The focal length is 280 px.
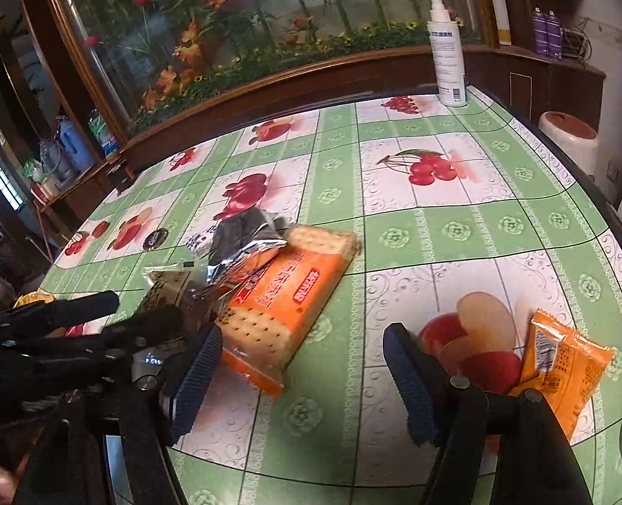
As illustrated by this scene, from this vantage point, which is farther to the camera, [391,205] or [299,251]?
[391,205]

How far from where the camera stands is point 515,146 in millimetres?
236

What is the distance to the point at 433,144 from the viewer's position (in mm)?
279

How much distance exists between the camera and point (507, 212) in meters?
0.187

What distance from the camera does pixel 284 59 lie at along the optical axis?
3.096ft

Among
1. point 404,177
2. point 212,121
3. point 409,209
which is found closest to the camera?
point 409,209

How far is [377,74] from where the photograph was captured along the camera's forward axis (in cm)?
91.0

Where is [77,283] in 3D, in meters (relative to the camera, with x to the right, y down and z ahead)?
(-0.354, 0.047, 0.315)

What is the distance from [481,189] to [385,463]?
0.735 feet

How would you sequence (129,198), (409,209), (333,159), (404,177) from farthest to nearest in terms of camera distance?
1. (129,198)
2. (333,159)
3. (404,177)
4. (409,209)

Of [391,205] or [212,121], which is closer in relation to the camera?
[391,205]

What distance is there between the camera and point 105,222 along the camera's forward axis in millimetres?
411

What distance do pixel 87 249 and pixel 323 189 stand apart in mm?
428

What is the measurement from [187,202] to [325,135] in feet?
0.691

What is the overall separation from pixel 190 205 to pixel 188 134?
39.94 inches

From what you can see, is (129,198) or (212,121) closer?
(129,198)

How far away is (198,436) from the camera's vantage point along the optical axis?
13.7 cm

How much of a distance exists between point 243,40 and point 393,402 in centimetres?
127.1

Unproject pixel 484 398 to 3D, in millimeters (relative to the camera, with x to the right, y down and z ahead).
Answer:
(51, 42, 62)

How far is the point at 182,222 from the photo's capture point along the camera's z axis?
31.8 cm

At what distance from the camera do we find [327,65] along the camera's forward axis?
2.937 feet

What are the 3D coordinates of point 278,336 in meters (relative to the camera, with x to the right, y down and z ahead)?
(-0.019, 0.048, 0.156)

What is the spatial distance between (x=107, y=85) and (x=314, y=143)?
1406mm
